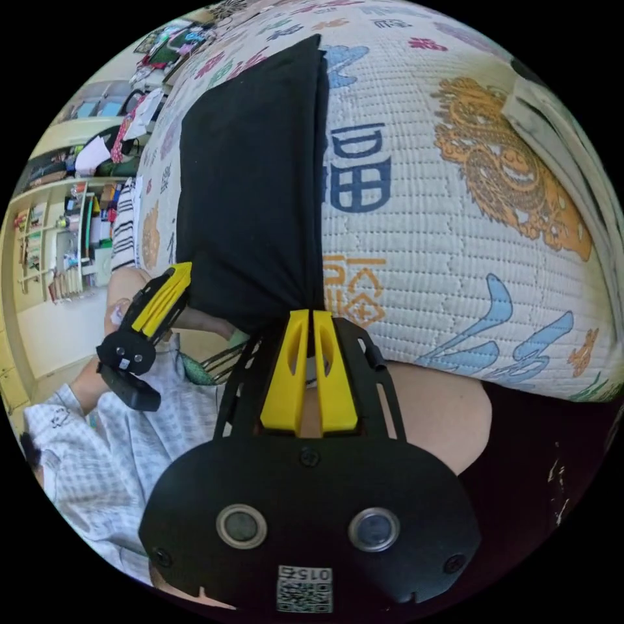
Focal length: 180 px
Q1. Along the viewing direction, how far away is the spot at 397,225? A rough figure will do.
A1. 13 centimetres.

Q2. please estimate depth for the spot at 371,268
A rough figure will do.
A2. 15 centimetres.

Q3. Which sits closer to the camera, the spot at 403,361 or the spot at 465,305, in this frame?
A3. The spot at 465,305.

